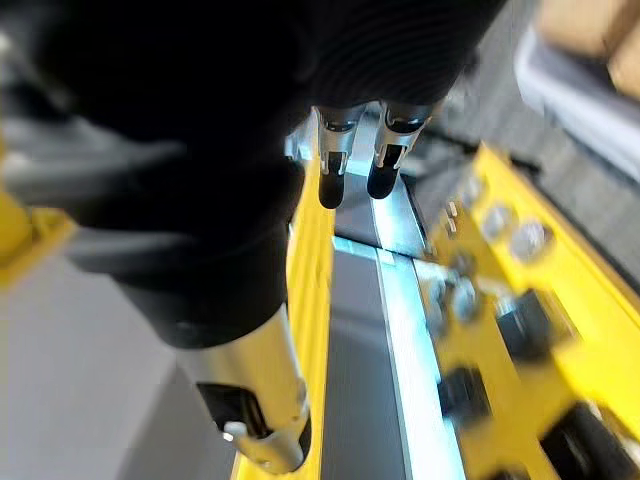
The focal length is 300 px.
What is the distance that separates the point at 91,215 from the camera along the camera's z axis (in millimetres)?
57

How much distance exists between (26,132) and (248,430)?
98mm

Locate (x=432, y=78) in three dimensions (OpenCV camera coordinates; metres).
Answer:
(0.029, -0.042, 0.072)

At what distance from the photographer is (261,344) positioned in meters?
0.09

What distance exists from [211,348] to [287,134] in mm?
58

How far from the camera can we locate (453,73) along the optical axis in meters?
0.07

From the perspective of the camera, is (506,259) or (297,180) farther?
(506,259)

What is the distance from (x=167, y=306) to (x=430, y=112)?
3.93 inches

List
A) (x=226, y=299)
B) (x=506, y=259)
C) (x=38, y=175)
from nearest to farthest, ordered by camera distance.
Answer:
(x=38, y=175), (x=226, y=299), (x=506, y=259)

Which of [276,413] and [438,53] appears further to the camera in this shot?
[276,413]

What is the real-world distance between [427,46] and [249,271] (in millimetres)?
64

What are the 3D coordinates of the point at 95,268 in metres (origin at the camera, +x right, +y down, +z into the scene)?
(-0.044, 0.003, 0.061)

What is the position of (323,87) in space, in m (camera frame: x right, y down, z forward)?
(0.002, -0.038, 0.069)

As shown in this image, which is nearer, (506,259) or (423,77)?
(423,77)

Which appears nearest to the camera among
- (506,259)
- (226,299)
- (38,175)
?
(38,175)

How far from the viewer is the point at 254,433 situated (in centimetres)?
10.2

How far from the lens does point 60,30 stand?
0.127 ft

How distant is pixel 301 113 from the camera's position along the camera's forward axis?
6.3cm

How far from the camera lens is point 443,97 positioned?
81mm

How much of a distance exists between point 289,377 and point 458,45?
104mm

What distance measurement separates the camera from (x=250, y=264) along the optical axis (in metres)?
0.07

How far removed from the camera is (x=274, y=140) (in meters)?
0.06

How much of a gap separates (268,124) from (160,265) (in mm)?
36
